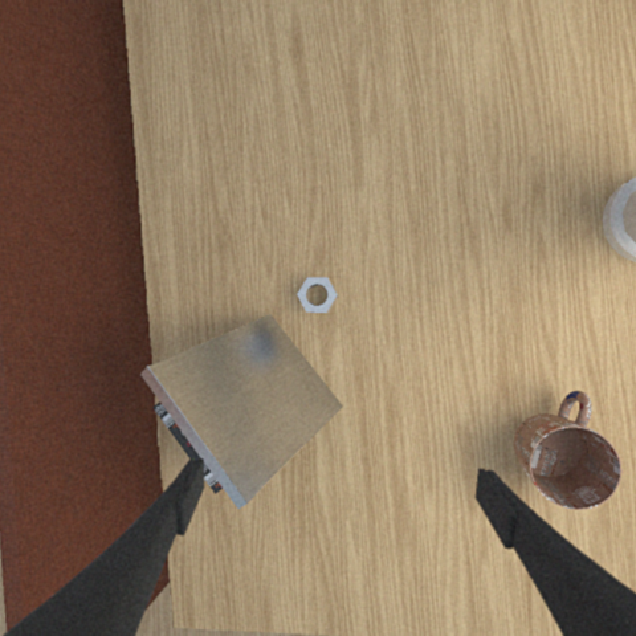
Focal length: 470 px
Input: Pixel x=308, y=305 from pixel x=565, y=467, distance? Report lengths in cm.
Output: 31 centimetres
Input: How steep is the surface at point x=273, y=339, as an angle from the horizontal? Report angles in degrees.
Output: 69°
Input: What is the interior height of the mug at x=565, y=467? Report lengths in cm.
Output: 7 centimetres
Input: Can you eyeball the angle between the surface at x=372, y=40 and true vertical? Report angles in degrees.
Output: 90°
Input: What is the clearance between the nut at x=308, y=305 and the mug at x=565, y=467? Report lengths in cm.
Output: 23 centimetres
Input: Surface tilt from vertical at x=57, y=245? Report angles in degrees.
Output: 0°
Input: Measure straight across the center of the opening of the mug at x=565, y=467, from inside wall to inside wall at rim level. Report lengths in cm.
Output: 7 centimetres
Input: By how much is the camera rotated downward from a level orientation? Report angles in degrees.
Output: 81°
